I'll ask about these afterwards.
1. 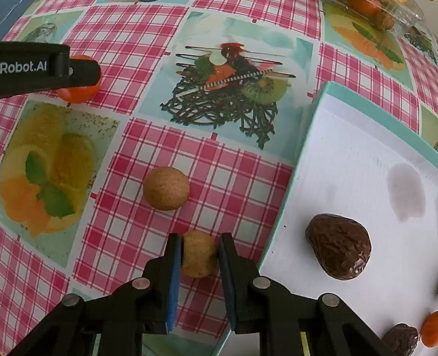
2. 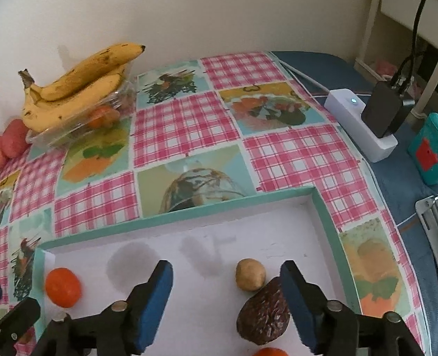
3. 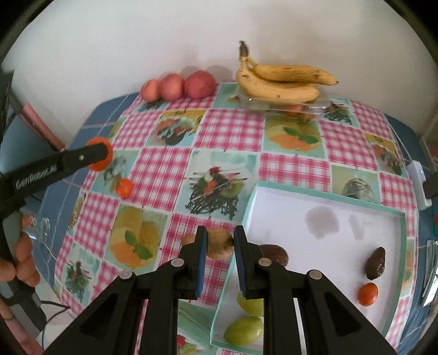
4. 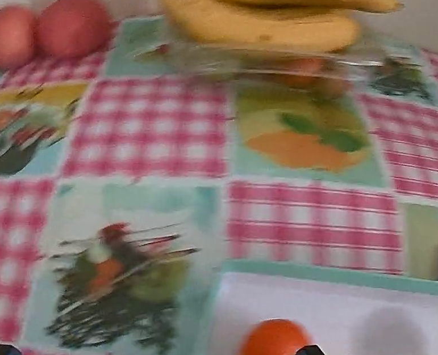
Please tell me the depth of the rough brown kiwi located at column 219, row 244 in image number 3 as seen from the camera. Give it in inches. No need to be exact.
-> 4 in
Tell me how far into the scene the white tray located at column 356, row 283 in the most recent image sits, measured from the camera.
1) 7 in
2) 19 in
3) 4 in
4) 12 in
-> 1)
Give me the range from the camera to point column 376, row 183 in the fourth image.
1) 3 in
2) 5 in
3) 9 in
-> 3)
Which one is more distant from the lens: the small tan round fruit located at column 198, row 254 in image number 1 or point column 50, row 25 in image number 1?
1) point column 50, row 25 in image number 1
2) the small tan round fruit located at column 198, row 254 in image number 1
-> 1)
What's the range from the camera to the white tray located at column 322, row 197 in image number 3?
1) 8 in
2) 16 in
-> 1)
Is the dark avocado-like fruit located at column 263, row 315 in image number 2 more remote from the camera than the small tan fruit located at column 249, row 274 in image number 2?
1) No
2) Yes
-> 1)
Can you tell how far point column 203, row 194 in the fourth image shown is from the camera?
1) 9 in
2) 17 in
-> 1)
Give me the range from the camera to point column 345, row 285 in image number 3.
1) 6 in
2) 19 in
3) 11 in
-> 1)
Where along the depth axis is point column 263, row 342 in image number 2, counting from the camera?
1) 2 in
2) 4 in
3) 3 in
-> 2)
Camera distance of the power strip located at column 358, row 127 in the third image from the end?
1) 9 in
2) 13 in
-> 1)
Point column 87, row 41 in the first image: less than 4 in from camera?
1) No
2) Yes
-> 1)
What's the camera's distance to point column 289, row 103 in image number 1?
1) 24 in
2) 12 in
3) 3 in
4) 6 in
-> 4)
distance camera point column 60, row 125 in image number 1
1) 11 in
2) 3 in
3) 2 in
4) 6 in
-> 4)
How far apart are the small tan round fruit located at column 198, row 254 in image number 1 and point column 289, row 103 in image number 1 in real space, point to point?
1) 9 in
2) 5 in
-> 2)
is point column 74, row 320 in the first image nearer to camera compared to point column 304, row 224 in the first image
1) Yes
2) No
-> 1)
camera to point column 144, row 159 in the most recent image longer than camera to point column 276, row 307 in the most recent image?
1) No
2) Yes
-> 2)
